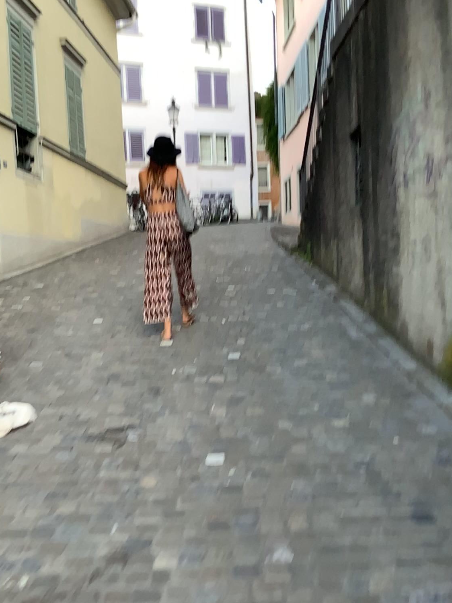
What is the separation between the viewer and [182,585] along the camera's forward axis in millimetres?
2156

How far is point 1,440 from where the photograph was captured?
329cm

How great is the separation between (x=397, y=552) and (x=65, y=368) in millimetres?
2734

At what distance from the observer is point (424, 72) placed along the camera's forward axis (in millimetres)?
4155

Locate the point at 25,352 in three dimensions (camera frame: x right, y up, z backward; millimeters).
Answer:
(-1490, -385, -4762)

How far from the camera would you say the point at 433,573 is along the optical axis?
2.25m

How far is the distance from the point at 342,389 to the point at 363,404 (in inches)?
11.2

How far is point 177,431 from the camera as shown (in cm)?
344

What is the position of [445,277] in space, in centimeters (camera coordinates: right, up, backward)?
(130, 14, -386)

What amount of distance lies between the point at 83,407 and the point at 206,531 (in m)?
1.50

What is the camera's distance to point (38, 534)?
244 centimetres

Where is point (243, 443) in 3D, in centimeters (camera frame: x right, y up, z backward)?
(9, -72, -331)

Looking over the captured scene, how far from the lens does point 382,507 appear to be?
2701mm

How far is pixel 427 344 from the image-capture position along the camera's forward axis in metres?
4.15

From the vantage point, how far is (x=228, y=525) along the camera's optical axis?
253 cm
